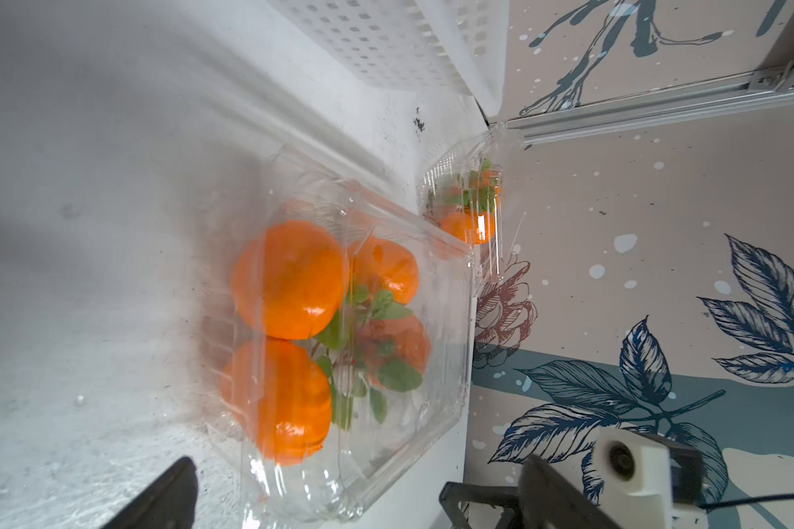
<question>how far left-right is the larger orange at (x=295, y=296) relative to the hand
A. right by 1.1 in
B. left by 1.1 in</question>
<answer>B.</answer>
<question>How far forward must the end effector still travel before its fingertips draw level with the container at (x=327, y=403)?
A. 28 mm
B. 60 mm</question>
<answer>B.</answer>
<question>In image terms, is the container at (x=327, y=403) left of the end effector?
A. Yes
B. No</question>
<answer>A.</answer>
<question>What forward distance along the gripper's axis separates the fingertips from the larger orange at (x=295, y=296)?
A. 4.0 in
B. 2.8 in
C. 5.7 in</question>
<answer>B.</answer>
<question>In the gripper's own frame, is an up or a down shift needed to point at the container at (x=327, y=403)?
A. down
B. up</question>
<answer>A.</answer>
